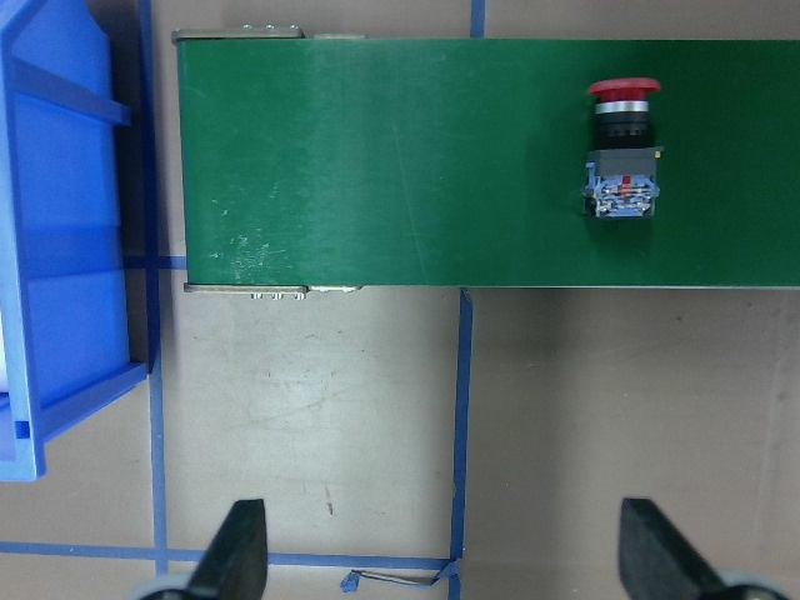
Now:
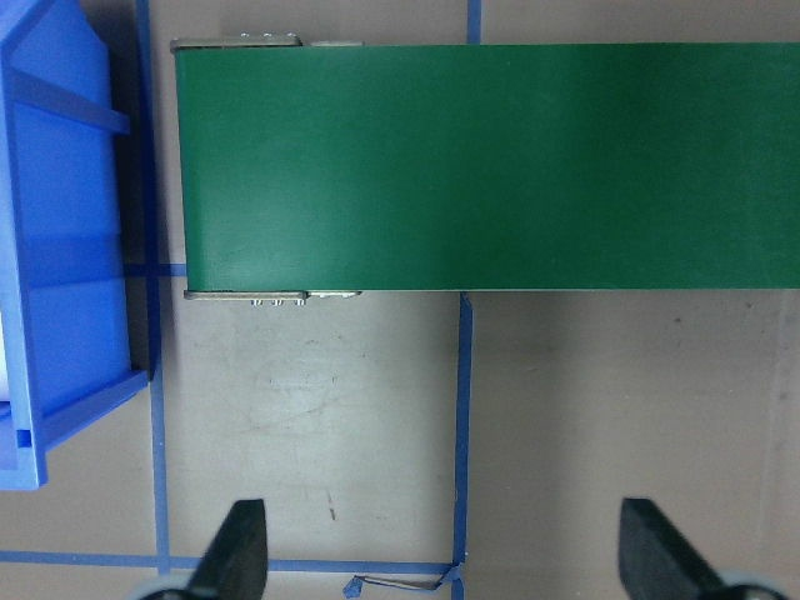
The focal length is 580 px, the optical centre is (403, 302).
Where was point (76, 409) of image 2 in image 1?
[75, 401]
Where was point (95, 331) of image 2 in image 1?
[94, 323]
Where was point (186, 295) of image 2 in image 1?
[186, 288]
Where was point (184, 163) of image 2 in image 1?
[185, 155]
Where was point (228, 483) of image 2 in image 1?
[226, 476]
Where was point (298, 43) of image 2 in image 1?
[301, 35]
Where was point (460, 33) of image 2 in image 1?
[464, 27]
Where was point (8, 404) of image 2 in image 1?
[6, 395]
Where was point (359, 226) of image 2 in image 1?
[360, 221]
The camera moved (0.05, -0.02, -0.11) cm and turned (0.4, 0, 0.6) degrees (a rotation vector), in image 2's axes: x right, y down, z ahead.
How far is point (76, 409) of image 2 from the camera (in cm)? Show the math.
In image 1: (75, 401)
Lens distortion: small
Without the rotation = (75, 401) rotated by (-0.4, 0, -0.6) degrees = (76, 409)
Parallax in x = 76 − 76 = 0 px, too small to triangulate
Depth ≈ 35.9 cm
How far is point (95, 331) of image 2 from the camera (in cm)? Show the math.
In image 1: (94, 323)
Lens distortion: small
Without the rotation = (94, 323) rotated by (-0.4, 0, -0.6) degrees = (94, 330)
Parallax in x = 94 − 95 = -1 px, too small to triangulate
Depth ≈ 39.7 cm
